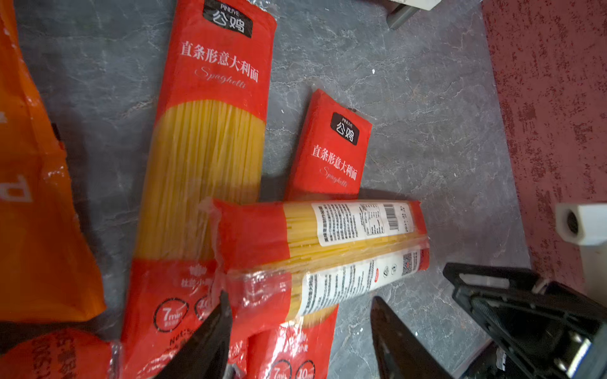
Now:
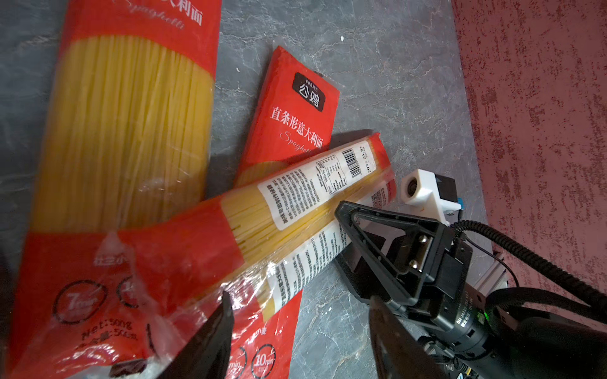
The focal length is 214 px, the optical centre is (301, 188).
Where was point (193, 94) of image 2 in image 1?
[251, 140]
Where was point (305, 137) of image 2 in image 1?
[341, 170]
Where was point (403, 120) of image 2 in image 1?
[433, 144]
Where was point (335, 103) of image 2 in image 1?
[368, 136]
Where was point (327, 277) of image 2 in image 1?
[359, 298]
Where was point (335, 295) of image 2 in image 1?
[367, 316]
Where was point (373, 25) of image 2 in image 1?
[402, 54]
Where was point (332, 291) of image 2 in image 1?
[363, 312]
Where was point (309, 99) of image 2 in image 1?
[345, 136]
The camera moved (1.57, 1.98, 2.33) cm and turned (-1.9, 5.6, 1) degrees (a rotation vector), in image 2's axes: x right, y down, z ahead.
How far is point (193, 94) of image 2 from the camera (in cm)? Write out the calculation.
Same point in image 1: (251, 140)
Lens distortion: small
Corrected for the turn = (251, 140) rotated by (1.9, -5.6, -1) degrees = (227, 132)
Parallax in y = 132 - 94 = 38 px
Pixels from centre = 132 - 188 = -56 px
Depth = (focal length * move down - pixels from centre * move ahead) / parallax = (214 * 1.98 - (-56) * 2.33) / 38 = (423.72 - (-130.48)) / 38 = 554.2 / 38 = 14.6 cm
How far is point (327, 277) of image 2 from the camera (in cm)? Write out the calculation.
Same point in image 1: (359, 298)
Lens distortion: small, but non-square pixels can throw off triangulation
Depth ≈ 23.4 cm
